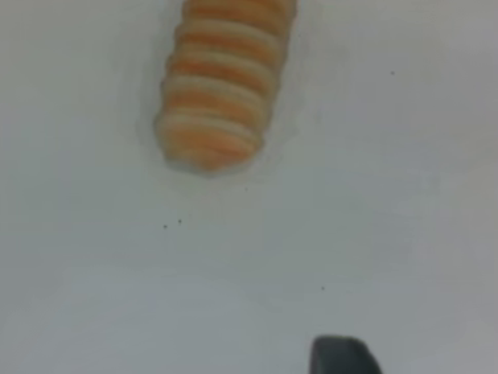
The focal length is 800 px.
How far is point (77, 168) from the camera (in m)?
0.455
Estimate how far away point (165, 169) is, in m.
0.457
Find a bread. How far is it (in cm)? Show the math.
Position in the image: (229, 46)
Edge pixels: (174, 36), (284, 60)
Apparent size = √((284 − 174)² + (60 − 36)²) = 113 px
Physical size ≈ 6.2 cm
Depth = focal length × physical size / apparent size = 800 × 6.2 / 113 = 43.9 cm
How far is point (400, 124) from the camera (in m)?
0.469
